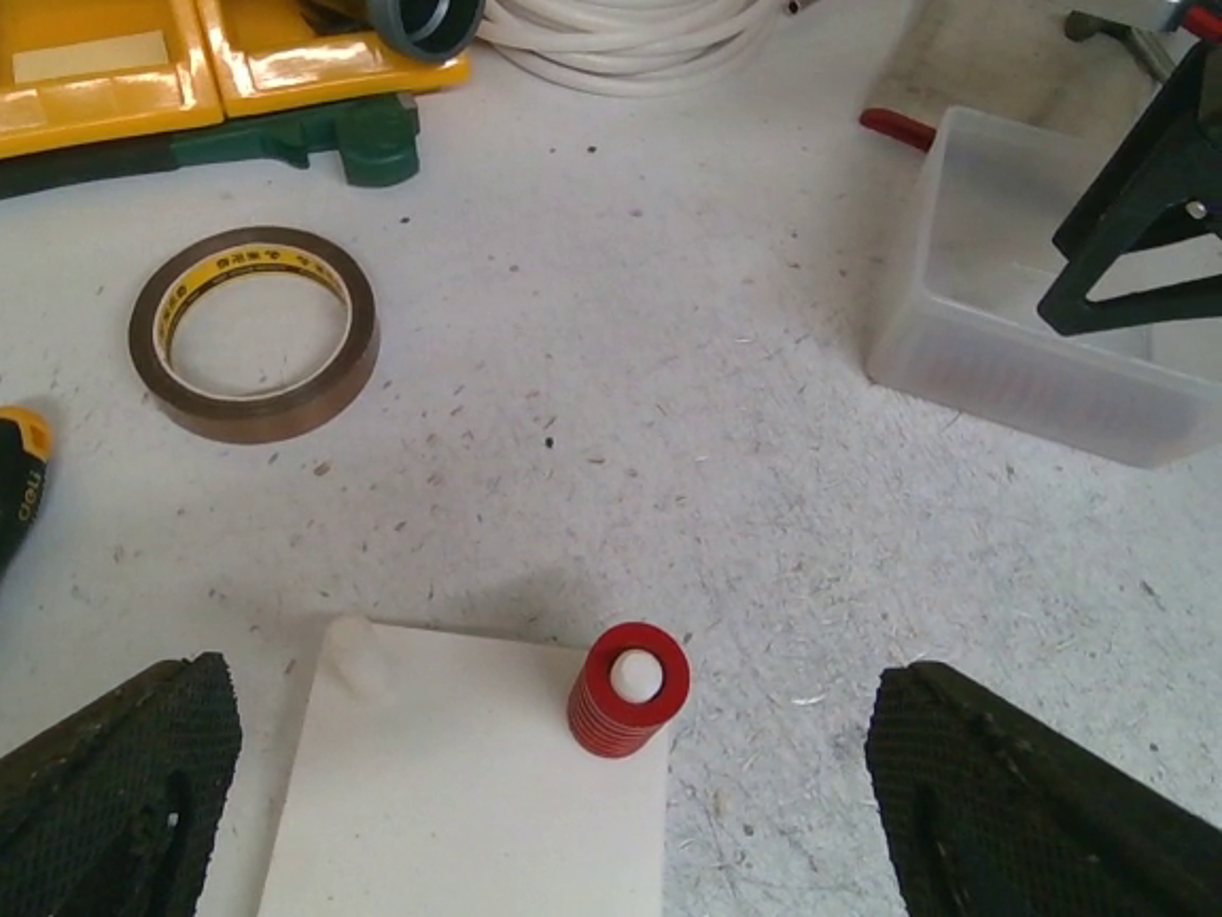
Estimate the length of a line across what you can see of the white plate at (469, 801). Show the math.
Actual size ≈ 12.2 cm
Edge pixels: (291, 767), (664, 782)
Size in pixels = √((664 − 291)² + (782 − 767)²) = 373 px
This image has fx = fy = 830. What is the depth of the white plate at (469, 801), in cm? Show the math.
Distance = focal length × actual size / size in pixels = 830 × 12.2 / 373 = 27.1 cm
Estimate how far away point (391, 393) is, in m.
0.349
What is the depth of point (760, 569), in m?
0.321
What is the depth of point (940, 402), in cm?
36.2
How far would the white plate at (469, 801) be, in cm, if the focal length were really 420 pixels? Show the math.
Distance = focal length × actual size / size in pixels = 420 × 12.2 / 373 = 13.7 cm
